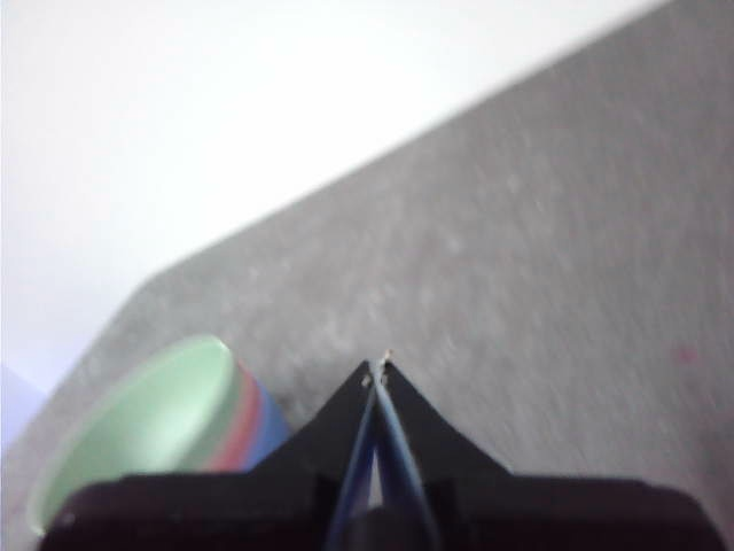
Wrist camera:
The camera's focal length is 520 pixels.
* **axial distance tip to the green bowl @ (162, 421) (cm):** 23.5
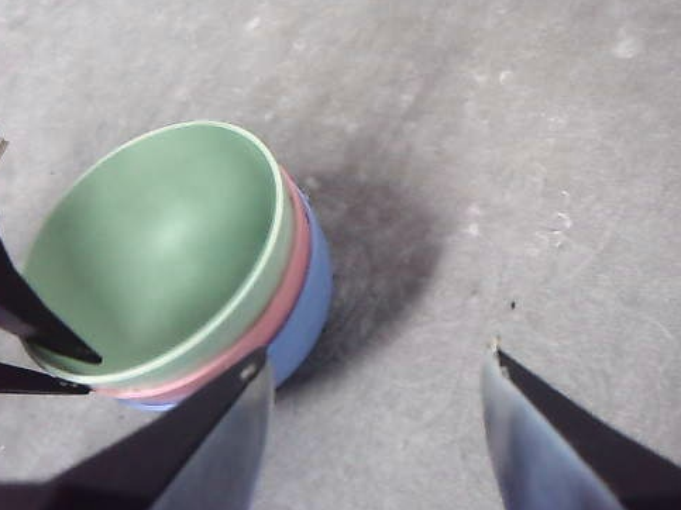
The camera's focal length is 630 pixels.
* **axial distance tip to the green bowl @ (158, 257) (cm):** 25.5
